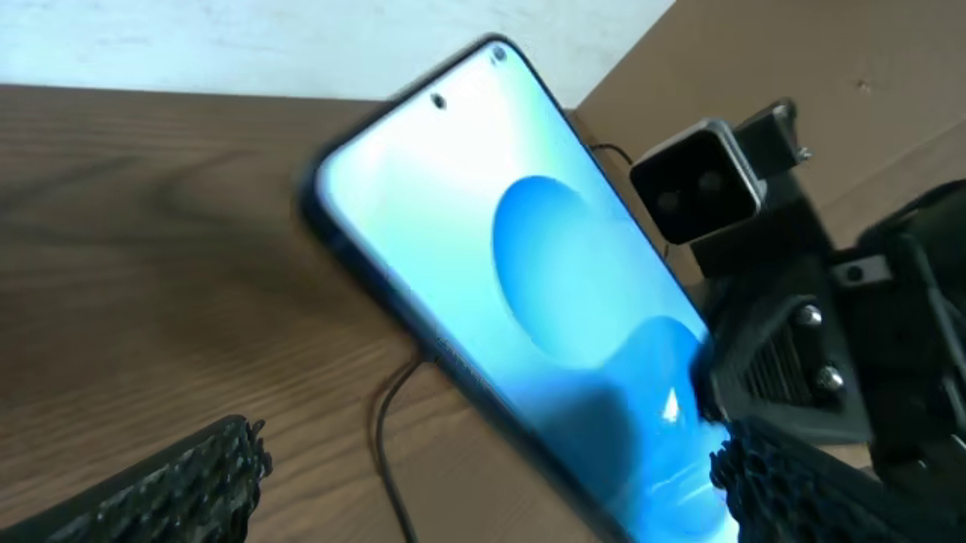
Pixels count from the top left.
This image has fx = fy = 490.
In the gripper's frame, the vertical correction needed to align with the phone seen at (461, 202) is 0.04 m up.
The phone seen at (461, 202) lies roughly 0.05 m from the fingertips.
